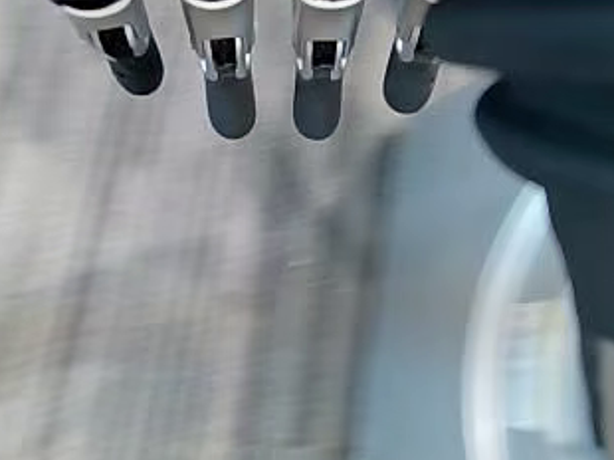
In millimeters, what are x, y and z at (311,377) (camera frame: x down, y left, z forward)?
(146, -5, 624)

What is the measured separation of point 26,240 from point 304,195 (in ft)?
0.873

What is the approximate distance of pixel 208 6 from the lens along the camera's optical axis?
135 mm

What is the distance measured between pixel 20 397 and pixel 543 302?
414 millimetres

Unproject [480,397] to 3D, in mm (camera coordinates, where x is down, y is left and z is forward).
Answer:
(116, -120, 443)

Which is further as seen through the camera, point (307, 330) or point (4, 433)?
point (307, 330)

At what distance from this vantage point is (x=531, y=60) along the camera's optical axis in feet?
0.223

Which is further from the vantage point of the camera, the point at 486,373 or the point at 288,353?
the point at 288,353

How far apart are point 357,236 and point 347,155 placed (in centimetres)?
8.8

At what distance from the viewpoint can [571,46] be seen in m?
0.063

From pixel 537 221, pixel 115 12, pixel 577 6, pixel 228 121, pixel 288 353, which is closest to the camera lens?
pixel 577 6

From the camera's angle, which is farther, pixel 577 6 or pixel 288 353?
pixel 288 353

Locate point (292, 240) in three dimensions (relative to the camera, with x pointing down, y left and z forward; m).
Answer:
(0.011, 0.015, 0.628)

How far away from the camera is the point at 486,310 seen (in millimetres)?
457

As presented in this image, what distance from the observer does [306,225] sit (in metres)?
0.637

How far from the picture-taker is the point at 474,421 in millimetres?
443

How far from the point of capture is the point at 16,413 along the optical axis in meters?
0.512

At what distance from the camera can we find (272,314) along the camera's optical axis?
0.612m

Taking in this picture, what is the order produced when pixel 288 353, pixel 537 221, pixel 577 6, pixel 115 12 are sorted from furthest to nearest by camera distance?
1. pixel 288 353
2. pixel 537 221
3. pixel 115 12
4. pixel 577 6

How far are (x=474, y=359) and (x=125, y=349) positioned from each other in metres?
0.296

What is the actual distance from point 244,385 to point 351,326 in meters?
0.129

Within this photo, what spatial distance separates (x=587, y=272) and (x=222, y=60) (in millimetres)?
107

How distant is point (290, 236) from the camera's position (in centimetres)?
62.9
